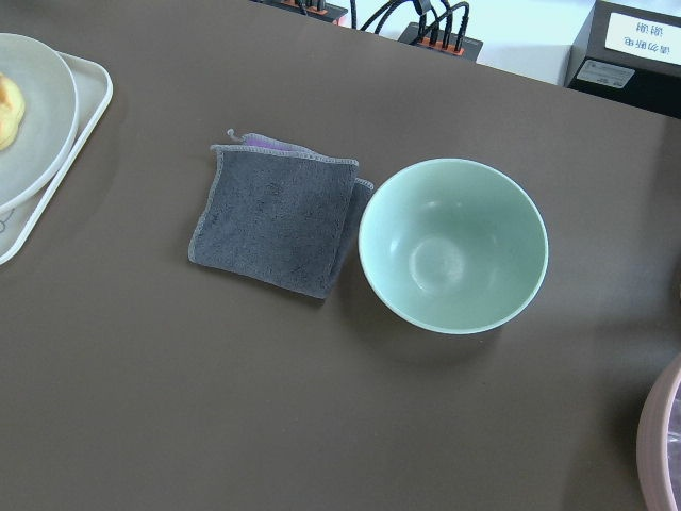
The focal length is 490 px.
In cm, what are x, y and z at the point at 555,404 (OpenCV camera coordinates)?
(15.9, 11.2, 36.6)

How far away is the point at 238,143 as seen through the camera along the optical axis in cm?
45.3

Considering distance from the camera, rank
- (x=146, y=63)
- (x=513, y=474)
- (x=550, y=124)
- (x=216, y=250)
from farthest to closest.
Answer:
1. (x=146, y=63)
2. (x=550, y=124)
3. (x=216, y=250)
4. (x=513, y=474)

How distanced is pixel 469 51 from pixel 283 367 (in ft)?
1.384

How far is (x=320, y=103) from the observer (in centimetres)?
46.3

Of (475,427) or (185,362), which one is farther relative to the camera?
(185,362)

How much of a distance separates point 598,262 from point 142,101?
435 millimetres

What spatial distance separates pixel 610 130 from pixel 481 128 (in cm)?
11.4

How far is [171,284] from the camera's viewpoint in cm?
41.0

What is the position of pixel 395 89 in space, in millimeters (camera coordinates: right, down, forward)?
(51, -155, 465)

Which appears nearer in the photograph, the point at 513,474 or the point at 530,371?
the point at 513,474

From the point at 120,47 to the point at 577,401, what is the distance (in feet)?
1.727

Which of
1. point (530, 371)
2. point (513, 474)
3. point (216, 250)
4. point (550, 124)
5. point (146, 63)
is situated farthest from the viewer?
point (146, 63)

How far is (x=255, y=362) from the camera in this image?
1.266 feet

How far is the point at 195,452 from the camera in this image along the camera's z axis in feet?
1.200

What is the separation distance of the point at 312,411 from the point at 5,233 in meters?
0.310

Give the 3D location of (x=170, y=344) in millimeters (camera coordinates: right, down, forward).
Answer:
(-137, 72, 394)

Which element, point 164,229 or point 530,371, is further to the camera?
point 164,229

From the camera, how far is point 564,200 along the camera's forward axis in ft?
1.376

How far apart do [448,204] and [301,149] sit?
13.9 centimetres

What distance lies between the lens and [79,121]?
1.511 feet

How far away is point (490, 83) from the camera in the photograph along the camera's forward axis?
462mm

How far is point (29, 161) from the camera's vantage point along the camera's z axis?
44.7 cm
